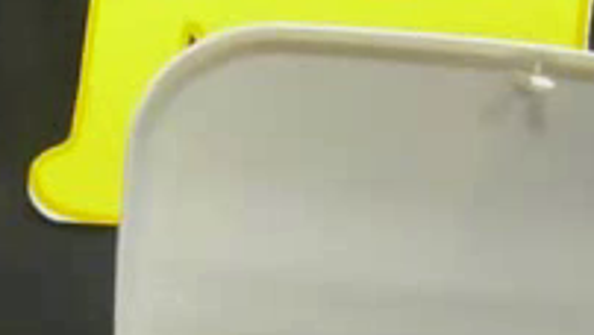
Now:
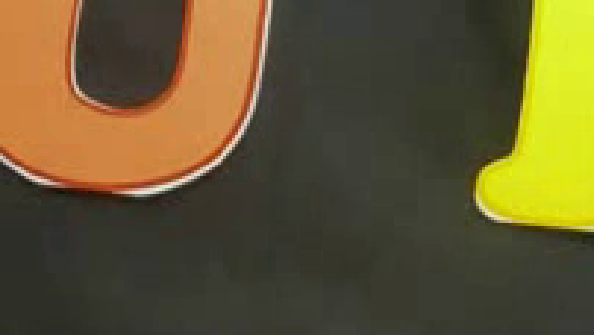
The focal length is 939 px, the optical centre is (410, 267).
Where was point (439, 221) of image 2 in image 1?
out of view
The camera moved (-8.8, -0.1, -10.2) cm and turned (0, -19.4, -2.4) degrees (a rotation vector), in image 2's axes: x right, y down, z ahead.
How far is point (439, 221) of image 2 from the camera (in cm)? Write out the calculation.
Match in image 1: out of view, so can't triangulate
Depth by eye ≈ 67.0 cm
